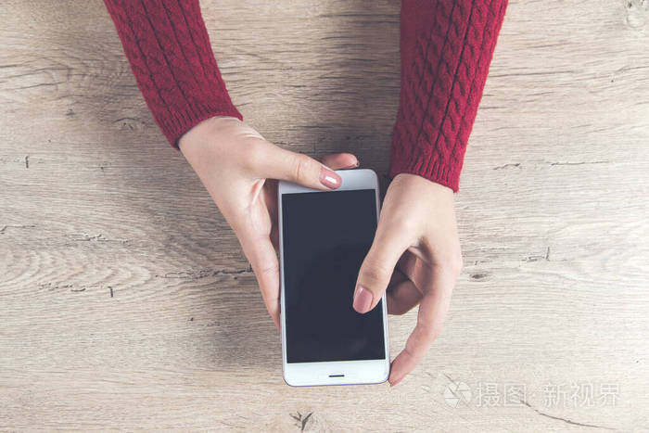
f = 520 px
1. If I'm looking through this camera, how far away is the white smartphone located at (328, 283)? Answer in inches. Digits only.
14
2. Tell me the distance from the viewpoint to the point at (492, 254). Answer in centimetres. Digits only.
39
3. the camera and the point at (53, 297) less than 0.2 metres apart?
no
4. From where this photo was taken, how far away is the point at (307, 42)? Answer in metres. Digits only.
0.38
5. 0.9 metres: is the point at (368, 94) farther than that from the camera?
no
